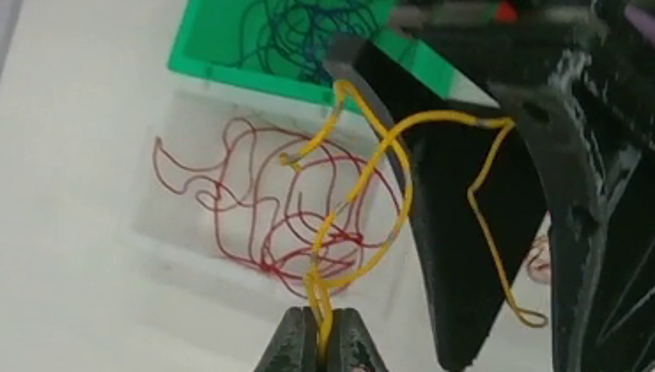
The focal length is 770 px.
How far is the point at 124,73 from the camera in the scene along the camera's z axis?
2.086 ft

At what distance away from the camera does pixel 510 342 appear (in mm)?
476

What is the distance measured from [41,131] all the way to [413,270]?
35.4 cm

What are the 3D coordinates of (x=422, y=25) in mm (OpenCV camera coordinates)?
(27, -45, 216)

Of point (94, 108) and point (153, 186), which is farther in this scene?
point (94, 108)

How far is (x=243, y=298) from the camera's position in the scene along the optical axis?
555 mm

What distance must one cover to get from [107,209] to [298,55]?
0.200m

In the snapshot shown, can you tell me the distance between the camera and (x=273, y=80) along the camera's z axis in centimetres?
48.8

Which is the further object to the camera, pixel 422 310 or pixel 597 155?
pixel 422 310

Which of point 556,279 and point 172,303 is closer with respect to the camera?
point 556,279

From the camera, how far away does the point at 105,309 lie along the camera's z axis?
60.0cm

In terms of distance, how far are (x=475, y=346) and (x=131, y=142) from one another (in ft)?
1.367

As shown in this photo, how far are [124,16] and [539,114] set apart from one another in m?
0.531

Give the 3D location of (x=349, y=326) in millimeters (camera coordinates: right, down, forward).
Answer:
(4, 24, 128)

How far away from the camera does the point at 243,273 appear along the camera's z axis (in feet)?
1.819

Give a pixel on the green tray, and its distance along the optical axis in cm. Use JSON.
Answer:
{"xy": [206, 25], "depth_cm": 53.3}

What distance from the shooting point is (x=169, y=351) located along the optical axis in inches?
22.46

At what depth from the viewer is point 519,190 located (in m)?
0.270

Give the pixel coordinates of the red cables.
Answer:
(254, 188)
